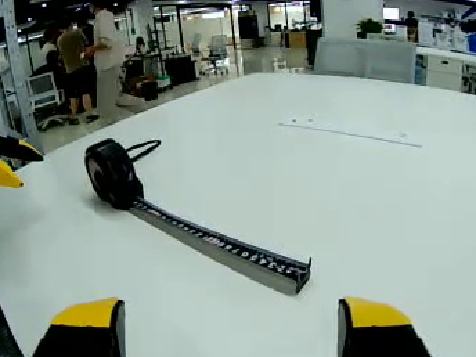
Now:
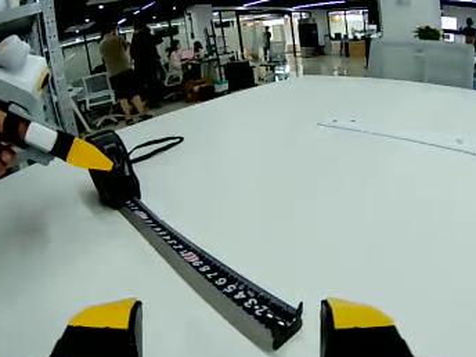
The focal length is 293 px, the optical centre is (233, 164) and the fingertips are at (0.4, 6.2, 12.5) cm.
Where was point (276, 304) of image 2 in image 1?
[291, 262]
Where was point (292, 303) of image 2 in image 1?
[303, 260]
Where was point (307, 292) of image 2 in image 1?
[307, 254]
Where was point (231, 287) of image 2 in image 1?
[254, 256]
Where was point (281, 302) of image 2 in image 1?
[294, 261]
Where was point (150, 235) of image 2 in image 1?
[167, 229]
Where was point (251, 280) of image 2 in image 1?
[267, 250]
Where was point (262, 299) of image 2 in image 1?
[279, 261]
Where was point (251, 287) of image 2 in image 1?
[268, 254]
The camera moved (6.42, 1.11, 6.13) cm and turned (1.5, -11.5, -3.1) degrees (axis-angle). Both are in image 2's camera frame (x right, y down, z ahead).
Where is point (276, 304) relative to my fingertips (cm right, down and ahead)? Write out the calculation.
In image 1: (291, 262)
Lens distortion: large, but it has little effect on this depth
With the camera's turn undone = (291, 262) rotated by (-1.5, 11.5, 3.1) degrees = (350, 282)
Shift in x = 350 - 276 = 74 px
Pixels from centre = 350 - 233 = 117 px
Depth = (focal length * move right - pixels from centre * move ahead) / shift = (293 * 6.42 - 117 * 6.13) / 74 = (1881.06 - 717.21) / 74 = 1163.85 / 74 = 15.7 cm
Right of the camera ~ 2.6 cm
Down from the camera ~ 8.2 cm
Offset = (right, down, depth) - fingertips = (2.6, 8.2, 15.7) - (0.4, 6.2, 12.5) = (2.2, 2.0, 3.2) cm
Between the fingers? no
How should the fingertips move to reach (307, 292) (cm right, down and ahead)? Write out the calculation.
In image 1: (307, 254)
Lens distortion: large, but it has little effect on this depth
With the camera's turn undone = (307, 254) rotated by (-1.5, 11.5, 3.1) degrees = (369, 275)
Shift in x = 369 - 307 = 62 px
Pixels from centre = 369 - 233 = 136 px
Depth = (focal length * move right - pixels from centre * move ahead) / shift = (293 * 6.42 - 136 * 6.13) / 62 = (1881.06 - 833.68) / 62 = 1047.38 / 62 = 16.9 cm
Right of the camera ~ 4.7 cm
Down from the camera ~ 8.1 cm
Offset = (right, down, depth) - fingertips = (4.7, 8.1, 16.9) - (0.4, 6.2, 12.5) = (4.3, 1.9, 4.4) cm
Between the fingers? no
